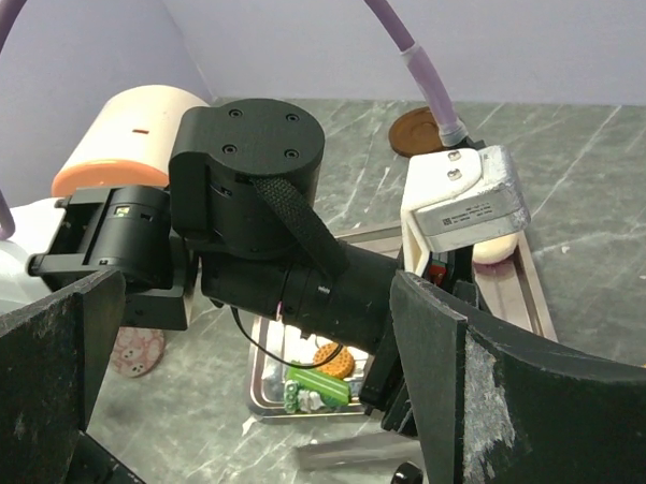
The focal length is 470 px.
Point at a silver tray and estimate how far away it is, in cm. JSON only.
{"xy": [511, 286], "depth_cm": 53.2}
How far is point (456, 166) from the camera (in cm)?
20.3
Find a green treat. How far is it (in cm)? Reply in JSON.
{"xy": [314, 381], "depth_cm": 51.7}
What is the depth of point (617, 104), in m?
0.64
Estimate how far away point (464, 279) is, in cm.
26.2
